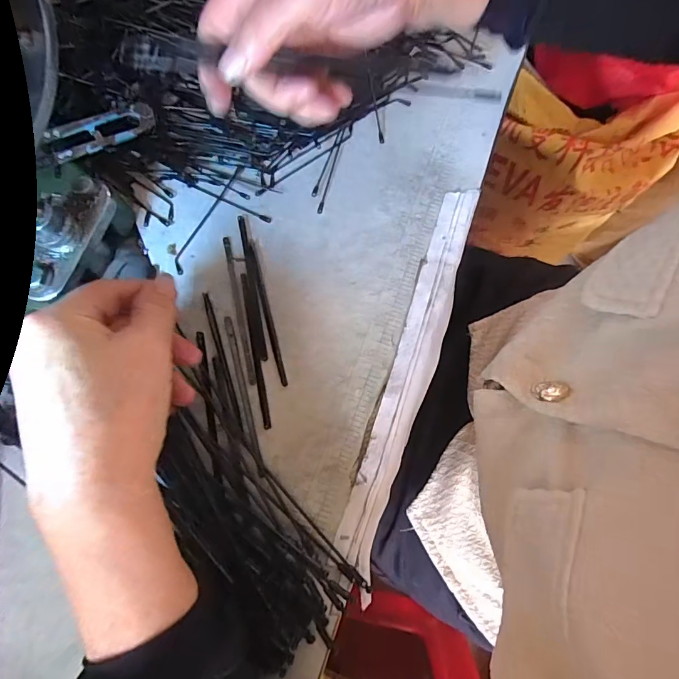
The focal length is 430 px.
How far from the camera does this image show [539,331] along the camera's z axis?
252 mm

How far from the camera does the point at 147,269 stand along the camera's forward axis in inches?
10.90

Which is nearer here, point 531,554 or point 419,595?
point 531,554

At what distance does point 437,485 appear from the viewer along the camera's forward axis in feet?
1.134

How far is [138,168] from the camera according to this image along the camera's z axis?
296 millimetres

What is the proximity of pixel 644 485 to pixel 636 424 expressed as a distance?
0.081ft

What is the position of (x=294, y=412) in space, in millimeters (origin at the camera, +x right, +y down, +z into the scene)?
(-27, 44, 259)

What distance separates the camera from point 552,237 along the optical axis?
70.2 cm

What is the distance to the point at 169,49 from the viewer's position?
0.964ft

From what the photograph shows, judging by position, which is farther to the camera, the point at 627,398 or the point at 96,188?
the point at 96,188

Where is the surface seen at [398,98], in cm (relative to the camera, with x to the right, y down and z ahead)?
(4.2, -17.4, 30.8)

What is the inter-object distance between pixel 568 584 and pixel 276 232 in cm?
24.4

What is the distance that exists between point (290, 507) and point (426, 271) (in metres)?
0.166

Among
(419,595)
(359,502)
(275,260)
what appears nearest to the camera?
(359,502)

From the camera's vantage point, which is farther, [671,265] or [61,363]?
[671,265]

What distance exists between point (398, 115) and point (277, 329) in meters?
0.177

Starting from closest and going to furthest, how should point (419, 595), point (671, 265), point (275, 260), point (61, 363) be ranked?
1. point (61, 363)
2. point (671, 265)
3. point (275, 260)
4. point (419, 595)

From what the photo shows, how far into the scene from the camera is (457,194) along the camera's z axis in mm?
291

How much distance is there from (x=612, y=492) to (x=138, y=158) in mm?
335

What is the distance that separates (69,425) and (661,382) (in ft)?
0.778

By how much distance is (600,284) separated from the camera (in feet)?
0.743

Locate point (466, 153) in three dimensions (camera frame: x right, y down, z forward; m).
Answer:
(0.090, -0.130, 0.301)

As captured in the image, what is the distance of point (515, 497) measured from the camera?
0.214 meters
